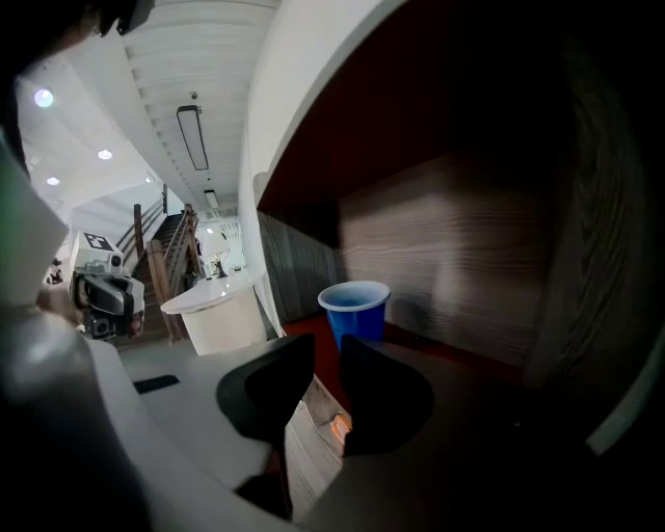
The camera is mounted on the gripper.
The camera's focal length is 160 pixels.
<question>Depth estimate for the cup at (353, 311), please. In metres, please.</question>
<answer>From the viewpoint of this photo, the cup at (353, 311) is 0.137 m away.</answer>
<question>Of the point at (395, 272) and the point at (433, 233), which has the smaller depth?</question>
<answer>Measured from the camera, the closer of the point at (395, 272) and the point at (433, 233) is the point at (433, 233).</answer>
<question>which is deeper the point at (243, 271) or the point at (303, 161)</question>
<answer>In terms of distance to the camera, between the point at (243, 271) and the point at (303, 161) the larger belongs to the point at (243, 271).</answer>
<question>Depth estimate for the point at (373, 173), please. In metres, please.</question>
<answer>From where the picture was taken, the point at (373, 173) is about 0.163 m away.</answer>
